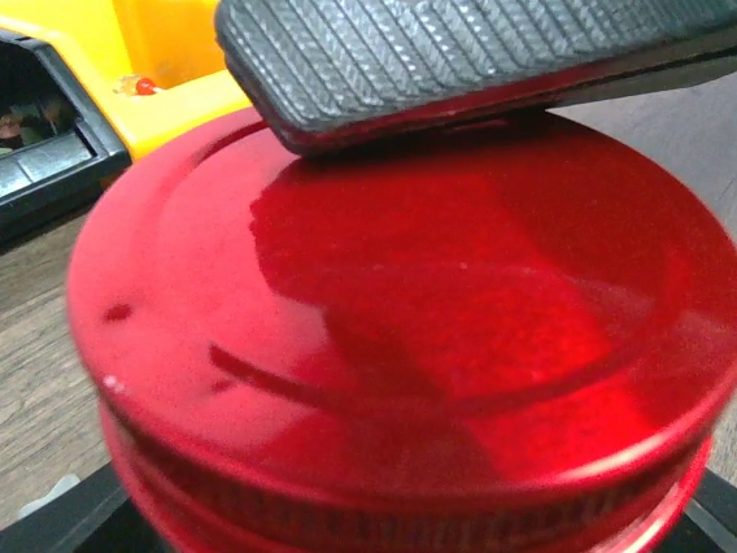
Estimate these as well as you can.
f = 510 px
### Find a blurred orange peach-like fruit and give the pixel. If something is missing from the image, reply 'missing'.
missing

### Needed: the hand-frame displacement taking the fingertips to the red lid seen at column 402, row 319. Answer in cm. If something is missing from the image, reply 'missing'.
0.0 centimetres right, then 4.7 centimetres up, then 3.4 centimetres back

